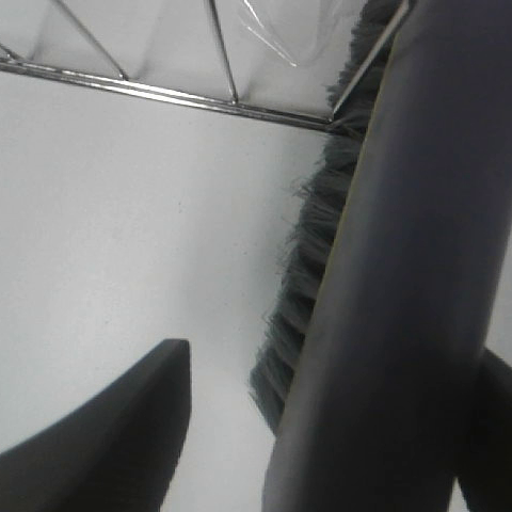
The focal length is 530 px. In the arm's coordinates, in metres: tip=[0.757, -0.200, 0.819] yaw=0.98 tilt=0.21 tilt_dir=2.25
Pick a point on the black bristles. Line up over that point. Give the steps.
Black bristles: pixel (305, 268)
Where the gripper would land: (318, 376)
Error right in the picture ~ 0.002 m
Error up in the picture ~ 0.007 m
Picture right, in the arm's axes = (cos(yaw), sin(yaw)) = (cos(0.98), sin(0.98)) = (0.557, 0.830)
Picture up, in the arm's axes = (-sin(yaw), cos(yaw)) = (-0.830, 0.557)
Move = error right * picture right + error up * picture up = 0.002 * (0.557, 0.830) + 0.007 * (-0.830, 0.557) = (-0.005, 0.006) m
New position = tip + move = (0.757, -0.200) + (-0.005, 0.006) = (0.752, -0.194) m
Distance to move = sqrt((-0.005)**2 + 0.006**2) = 0.008 m
Lined up already (within 0.02 m)? 0.008 < 0.02, so yes
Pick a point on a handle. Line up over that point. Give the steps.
Handle: pixel (424, 268)
Where the gripper would land: (318, 376)
Error right in the picture ~ 0.018 m
Error up in the picture ~ 0.029 m
Picture right, in the arm's axes = (cos(yaw), sin(yaw)) = (cos(0.98), sin(0.98)) = (0.557, 0.830)
Picture up, in the arm's axes = (-sin(yaw), cos(yaw)) = (-0.830, 0.557)
Move = error right * picture right + error up * picture up = 0.018 * (0.557, 0.830) + 0.029 * (-0.830, 0.557) = (-0.014, 0.031) m
New position = tip + move = (0.757, -0.200) + (-0.014, 0.031) = (0.743, -0.169) m
Distance to move = sqrt((-0.014)**2 + 0.031**2) = 0.034 m
Lined up already (within 0.02 m)? 0.034 >= 0.02, so no
